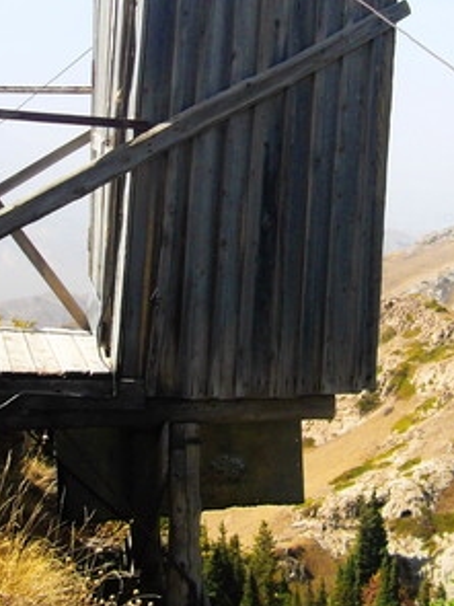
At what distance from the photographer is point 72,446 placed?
29.0 feet

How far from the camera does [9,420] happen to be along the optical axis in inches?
316

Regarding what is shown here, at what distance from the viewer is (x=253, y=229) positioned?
8436mm

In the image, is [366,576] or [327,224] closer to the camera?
[327,224]

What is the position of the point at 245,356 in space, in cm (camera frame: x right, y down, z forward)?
(14, 40, 848)

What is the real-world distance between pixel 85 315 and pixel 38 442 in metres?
1.73

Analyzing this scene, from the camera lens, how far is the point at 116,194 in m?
8.56

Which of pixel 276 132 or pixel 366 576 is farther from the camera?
pixel 366 576

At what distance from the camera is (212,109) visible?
319 inches

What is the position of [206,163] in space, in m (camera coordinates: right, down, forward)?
(-0.15, -1.04, 8.22)

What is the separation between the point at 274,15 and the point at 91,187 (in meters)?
2.03

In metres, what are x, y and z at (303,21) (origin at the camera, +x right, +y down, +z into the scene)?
(0.59, -2.17, 8.45)

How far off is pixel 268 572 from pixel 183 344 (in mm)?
59288

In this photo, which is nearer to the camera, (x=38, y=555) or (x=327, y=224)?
(x=38, y=555)

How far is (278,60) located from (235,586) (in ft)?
172

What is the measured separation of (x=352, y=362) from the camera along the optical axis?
8853mm

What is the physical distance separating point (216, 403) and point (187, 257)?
3.84 ft

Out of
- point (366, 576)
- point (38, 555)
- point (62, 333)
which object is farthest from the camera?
point (366, 576)

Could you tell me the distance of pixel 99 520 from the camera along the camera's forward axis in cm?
903

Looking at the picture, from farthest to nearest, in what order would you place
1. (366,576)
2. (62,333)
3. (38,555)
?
(366,576) > (62,333) > (38,555)

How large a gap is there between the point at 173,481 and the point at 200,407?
0.59m

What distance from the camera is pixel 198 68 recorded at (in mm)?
8159

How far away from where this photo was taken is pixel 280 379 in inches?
339
